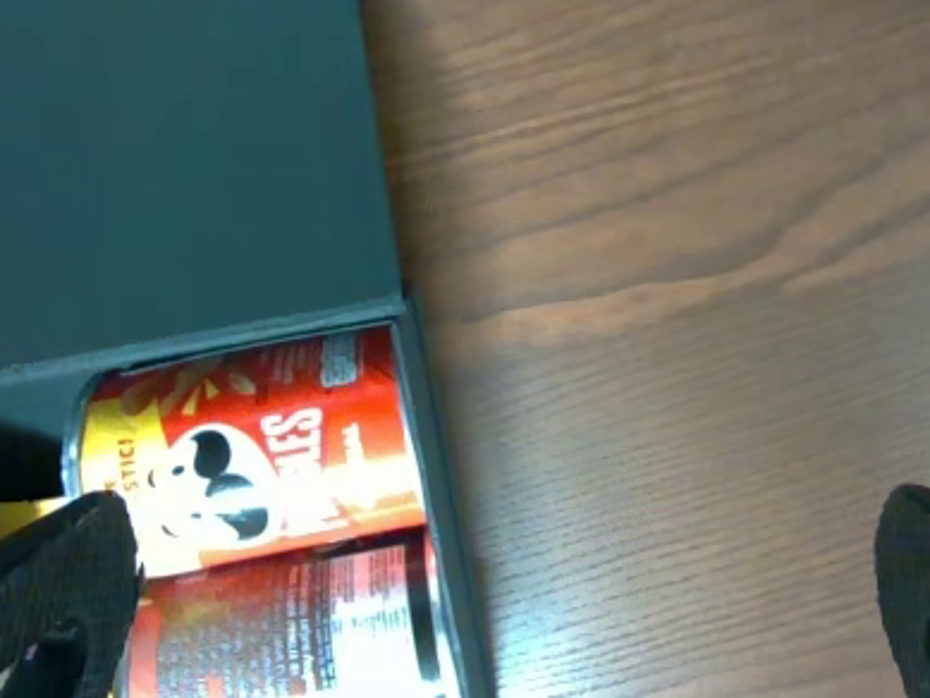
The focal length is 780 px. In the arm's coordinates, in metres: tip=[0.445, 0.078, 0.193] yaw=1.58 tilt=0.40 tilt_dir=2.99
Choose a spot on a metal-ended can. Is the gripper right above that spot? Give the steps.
Metal-ended can: pixel (247, 443)
Spot straight below the gripper: (460, 335)
Gap right in the picture ≈ -0.063 m
Gap up in the picture ≈ -0.021 m
Picture right, in the arm's axes = (cos(yaw), sin(yaw)) = (cos(1.58), sin(1.58)) = (-0.009, 1.000)
Picture up, in the arm's axes = (-sin(yaw), cos(yaw)) = (-1.000, -0.009)
Move = gap right × picture right + gap up × picture up = -0.063 × (-0.009, 1.000) + (-0.021) × (-1.000, -0.009) = (0.022, -0.063) m
New position = tip + move = (0.445, 0.078) + (0.022, -0.063) = (0.467, 0.015) m
Length of the move = √(0.022² + (-0.063)²) = 0.067 m
Lined up (within 0.02 m)? 0.067 ≥ 0.02, so no
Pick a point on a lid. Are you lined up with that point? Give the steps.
Lid: pixel (60, 158)
Spot straight below the gripper: (460, 335)
Gap right in the picture ≈ -0.120 m
Gap up in the picture ≈ 0.061 m
Picture right, in the arm's axes = (cos(yaw), sin(yaw)) = (cos(1.58), sin(1.58)) = (-0.009, 1.000)
Picture up, in the arm's axes = (-sin(yaw), cos(yaw)) = (-1.000, -0.009)
Move = gap right × picture right + gap up × picture up = -0.120 × (-0.009, 1.000) + 0.061 × (-1.000, -0.009) = (-0.060, -0.121) m
New position = tip + move = (0.445, 0.078) + (-0.060, -0.121) = (0.385, -0.043) m
Length of the move = √((-0.060)² + (-0.121)²) = 0.135 m
Lined up (within 0.02 m)? 0.135 ≥ 0.02, so no
